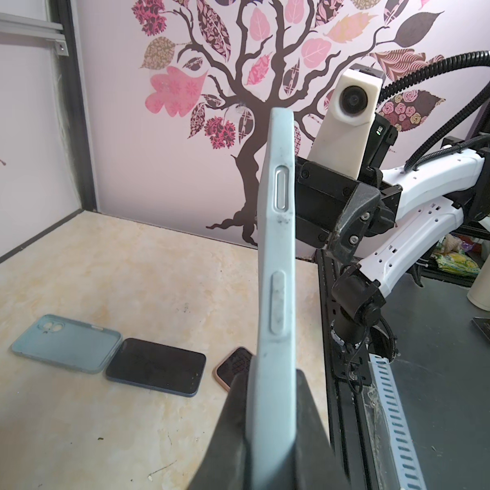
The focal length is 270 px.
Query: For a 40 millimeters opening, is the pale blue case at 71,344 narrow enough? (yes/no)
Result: No
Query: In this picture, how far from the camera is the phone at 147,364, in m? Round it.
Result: I'd estimate 0.45 meters.
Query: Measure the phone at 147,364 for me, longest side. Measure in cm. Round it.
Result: It's about 15 centimeters long.
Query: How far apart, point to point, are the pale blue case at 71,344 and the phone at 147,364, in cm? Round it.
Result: roughly 14 centimeters
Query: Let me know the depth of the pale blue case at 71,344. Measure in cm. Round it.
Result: 47 centimeters, roughly.
